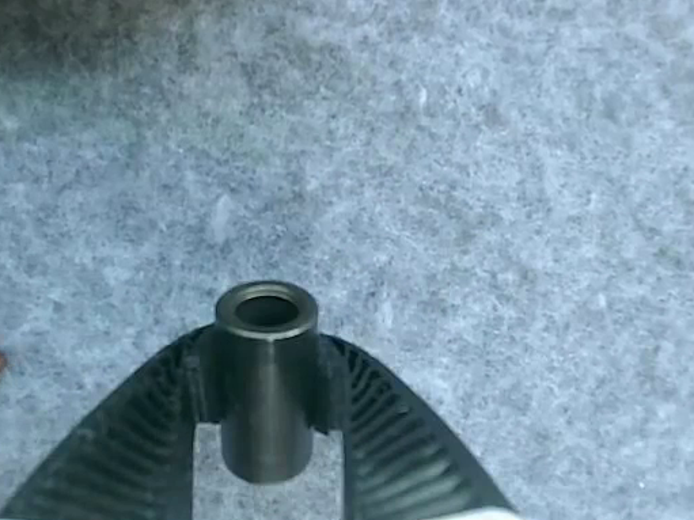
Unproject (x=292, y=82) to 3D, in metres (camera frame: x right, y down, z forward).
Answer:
(-0.012, -0.041, 0.138)

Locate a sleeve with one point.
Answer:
(265, 319)

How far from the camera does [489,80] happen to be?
13.8 cm

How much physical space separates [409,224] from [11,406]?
102mm

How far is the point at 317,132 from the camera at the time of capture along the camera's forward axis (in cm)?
13.9

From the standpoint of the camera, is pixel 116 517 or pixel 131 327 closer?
pixel 116 517

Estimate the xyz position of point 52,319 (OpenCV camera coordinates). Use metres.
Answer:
(-0.068, 0.014, 0.143)

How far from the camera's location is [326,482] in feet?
0.479

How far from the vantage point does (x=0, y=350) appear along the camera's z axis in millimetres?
143

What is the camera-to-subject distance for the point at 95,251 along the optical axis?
0.141 m

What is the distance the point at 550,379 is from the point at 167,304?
0.297 ft

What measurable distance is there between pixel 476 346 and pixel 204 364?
65 millimetres

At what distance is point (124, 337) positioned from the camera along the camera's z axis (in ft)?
0.470

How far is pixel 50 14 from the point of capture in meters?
0.137

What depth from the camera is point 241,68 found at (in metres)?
0.138

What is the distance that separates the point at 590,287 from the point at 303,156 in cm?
7.2

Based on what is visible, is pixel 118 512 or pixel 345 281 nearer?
pixel 118 512
